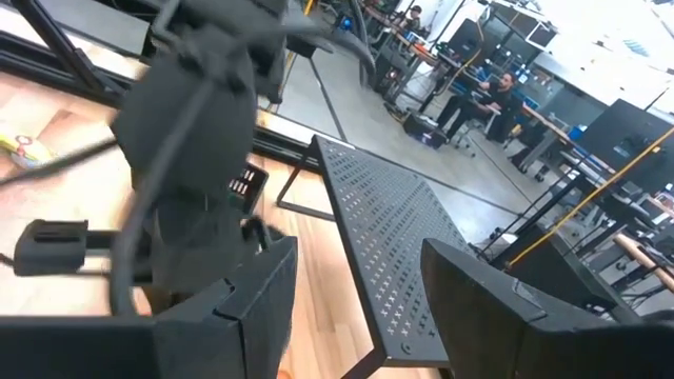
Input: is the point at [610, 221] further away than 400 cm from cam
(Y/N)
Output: N.
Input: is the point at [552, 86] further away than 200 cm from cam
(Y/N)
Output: Y.
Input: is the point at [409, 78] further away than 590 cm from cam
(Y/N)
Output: N.
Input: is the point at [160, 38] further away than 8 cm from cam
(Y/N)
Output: Y.
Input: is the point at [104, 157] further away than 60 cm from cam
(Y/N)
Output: N.
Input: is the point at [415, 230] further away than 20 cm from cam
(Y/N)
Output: Y.
